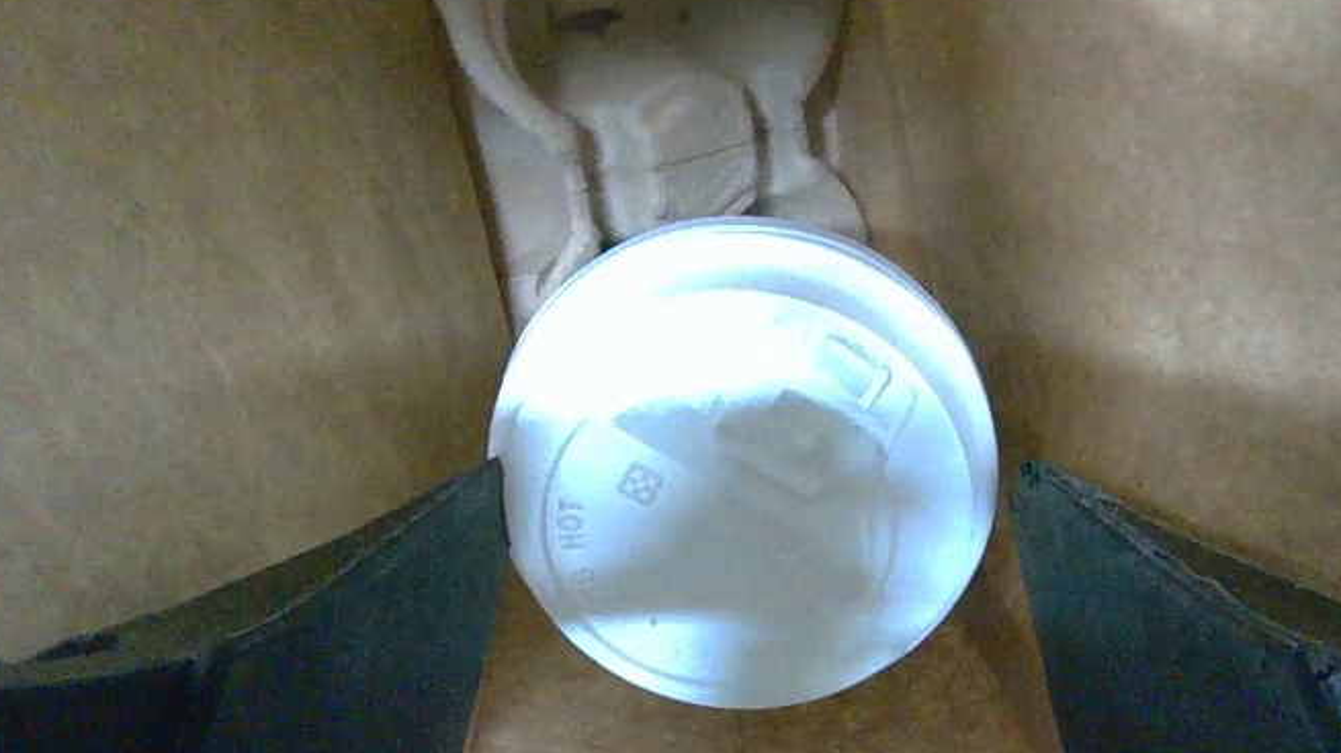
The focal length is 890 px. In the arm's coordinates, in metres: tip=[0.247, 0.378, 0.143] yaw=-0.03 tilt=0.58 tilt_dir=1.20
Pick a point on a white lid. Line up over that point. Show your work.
White lid: pixel (746, 440)
Going straight down, the gripper lands at: (760, 480)
Offset right in the picture: about -0.004 m
Offset up in the picture: about 0.013 m
Picture right, in the arm's axes = (cos(yaw), sin(yaw)) = (cos(-0.03), sin(-0.03)) = (1.000, -0.030)
Picture up, in the arm's axes = (-sin(yaw), cos(yaw)) = (0.030, 1.000)
Move = offset right * picture right + offset up * picture up = -0.004 * (1.000, -0.030) + 0.013 * (0.030, 1.000) = (-0.004, 0.013) m
New position = tip + move = (0.247, 0.378) + (-0.004, 0.013) = (0.243, 0.391) m
Length of the move = sqrt((-0.004)^2 + 0.013^2) = 0.014 m
Lined up to begin with (within 0.02 m)? 0.014 < 0.02, so yes
